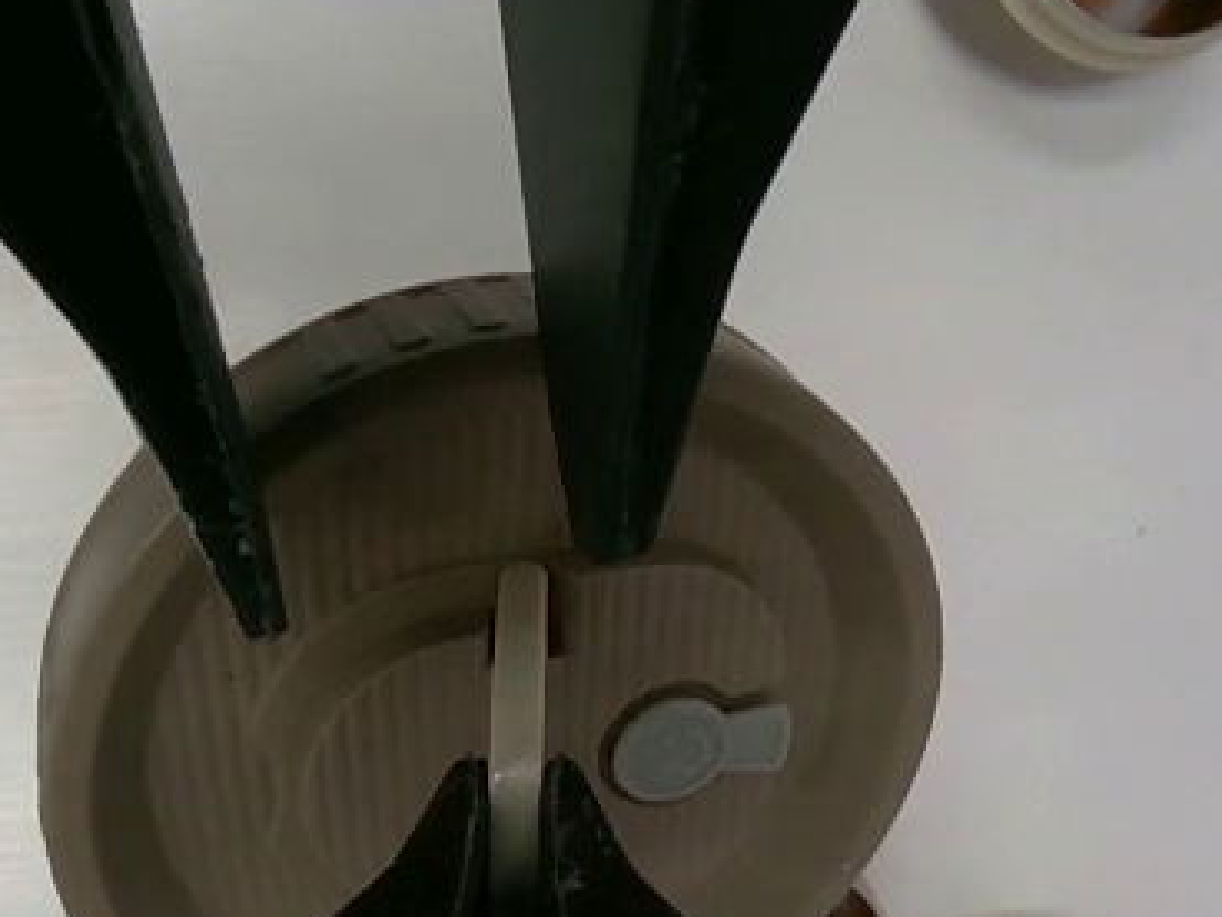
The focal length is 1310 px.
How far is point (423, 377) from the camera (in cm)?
13.3
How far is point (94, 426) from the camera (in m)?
0.373
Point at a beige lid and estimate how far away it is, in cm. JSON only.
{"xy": [234, 782], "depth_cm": 15.5}
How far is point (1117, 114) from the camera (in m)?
0.433
